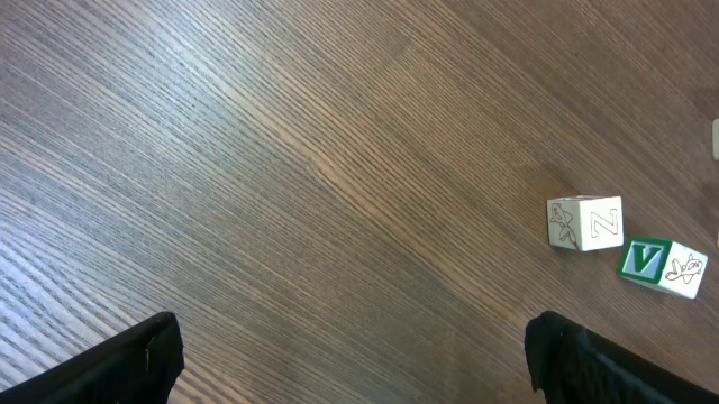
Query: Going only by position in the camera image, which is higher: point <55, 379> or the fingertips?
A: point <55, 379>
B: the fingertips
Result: B
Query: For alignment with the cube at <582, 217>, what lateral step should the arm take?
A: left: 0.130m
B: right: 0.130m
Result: B
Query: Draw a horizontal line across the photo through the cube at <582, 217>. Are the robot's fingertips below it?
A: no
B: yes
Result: B
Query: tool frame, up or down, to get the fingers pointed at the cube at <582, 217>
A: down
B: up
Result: A
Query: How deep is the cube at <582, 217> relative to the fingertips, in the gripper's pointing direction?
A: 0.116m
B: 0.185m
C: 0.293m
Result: A
